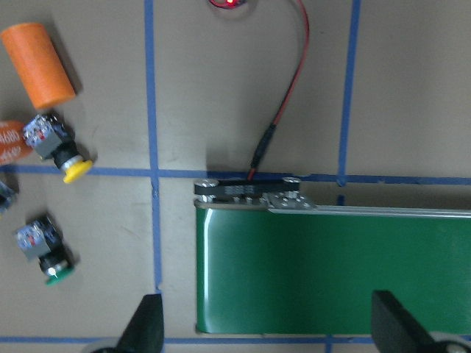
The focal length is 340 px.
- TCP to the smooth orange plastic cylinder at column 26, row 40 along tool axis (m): 0.217
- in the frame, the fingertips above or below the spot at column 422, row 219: below
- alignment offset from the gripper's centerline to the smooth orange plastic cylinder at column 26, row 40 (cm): left by 23.6 / up by 17.8
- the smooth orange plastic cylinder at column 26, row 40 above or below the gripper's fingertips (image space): above
